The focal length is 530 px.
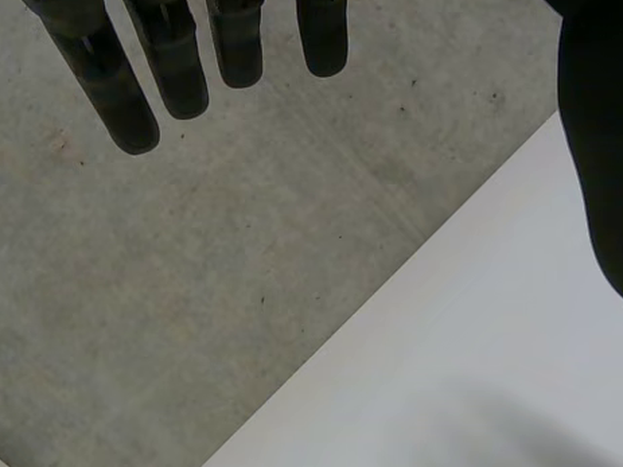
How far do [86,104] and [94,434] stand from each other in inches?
16.07

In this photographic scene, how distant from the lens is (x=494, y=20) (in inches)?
28.37

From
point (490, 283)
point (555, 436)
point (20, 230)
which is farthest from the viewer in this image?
point (20, 230)

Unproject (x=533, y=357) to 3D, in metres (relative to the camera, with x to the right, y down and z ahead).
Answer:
(0.147, 0.082, 0.340)

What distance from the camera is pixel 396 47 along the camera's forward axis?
0.702m

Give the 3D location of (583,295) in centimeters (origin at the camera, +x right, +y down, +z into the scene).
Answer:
(18.5, 4.2, 35.0)

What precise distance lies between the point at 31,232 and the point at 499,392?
22.06 inches

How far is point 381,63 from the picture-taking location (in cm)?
69.9

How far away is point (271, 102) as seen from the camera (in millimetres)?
680

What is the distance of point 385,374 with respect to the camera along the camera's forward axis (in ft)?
1.582

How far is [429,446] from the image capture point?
35.0cm

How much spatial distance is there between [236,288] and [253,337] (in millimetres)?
68

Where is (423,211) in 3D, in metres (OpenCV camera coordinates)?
(0.153, -0.029, 0.718)

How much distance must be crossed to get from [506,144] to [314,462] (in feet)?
1.659

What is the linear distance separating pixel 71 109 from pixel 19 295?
0.760ft

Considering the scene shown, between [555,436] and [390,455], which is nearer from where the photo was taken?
[555,436]

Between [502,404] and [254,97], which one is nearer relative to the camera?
[502,404]

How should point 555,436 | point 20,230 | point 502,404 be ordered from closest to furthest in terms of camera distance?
point 555,436 → point 502,404 → point 20,230

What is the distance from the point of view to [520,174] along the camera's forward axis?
640 millimetres

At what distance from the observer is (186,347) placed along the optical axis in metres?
0.677

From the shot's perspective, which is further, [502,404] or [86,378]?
[86,378]

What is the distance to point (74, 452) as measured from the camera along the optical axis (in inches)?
26.05

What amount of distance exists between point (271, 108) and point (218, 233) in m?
0.172
